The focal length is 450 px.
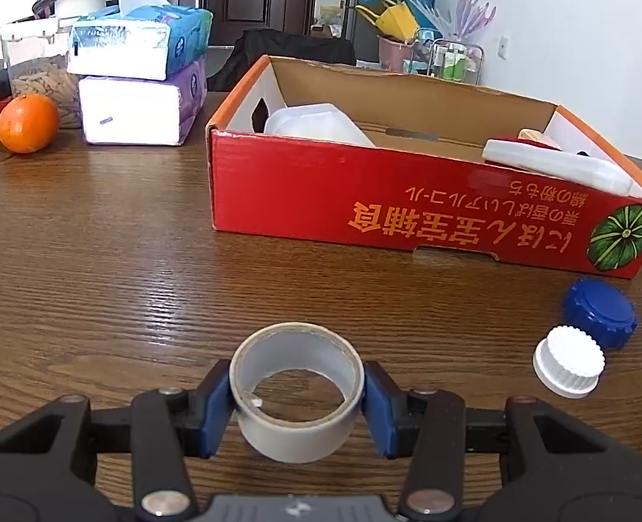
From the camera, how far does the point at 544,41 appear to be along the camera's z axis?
1.28 metres

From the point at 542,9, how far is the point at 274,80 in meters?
1.38

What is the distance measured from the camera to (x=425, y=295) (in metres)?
0.26

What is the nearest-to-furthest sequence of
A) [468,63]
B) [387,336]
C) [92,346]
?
[92,346] < [387,336] < [468,63]

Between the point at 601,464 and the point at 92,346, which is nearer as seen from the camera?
the point at 601,464

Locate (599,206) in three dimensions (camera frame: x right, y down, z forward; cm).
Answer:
(18.2, -3.5, 25.5)

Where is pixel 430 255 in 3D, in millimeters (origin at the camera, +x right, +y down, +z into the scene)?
(71, -3, 288)

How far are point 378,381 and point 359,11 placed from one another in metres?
2.77

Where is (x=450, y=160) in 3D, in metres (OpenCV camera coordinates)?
(0.072, -0.056, 0.241)

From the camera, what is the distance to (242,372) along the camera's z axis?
139 mm

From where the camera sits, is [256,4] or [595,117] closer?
[595,117]

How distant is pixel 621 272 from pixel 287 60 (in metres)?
0.36

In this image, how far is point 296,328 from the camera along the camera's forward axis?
0.489 ft

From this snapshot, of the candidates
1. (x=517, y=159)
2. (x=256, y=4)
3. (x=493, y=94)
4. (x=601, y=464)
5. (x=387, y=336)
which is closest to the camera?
(x=601, y=464)

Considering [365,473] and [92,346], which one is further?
[92,346]

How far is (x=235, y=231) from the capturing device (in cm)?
28.1

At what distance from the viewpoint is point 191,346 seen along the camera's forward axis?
0.675 ft

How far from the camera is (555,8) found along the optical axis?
1185mm

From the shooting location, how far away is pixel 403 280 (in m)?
0.26

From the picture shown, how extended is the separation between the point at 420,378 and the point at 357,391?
8.5 cm

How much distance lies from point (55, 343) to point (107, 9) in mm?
342

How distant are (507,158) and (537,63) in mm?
1311

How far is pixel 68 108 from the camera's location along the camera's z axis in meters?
0.39
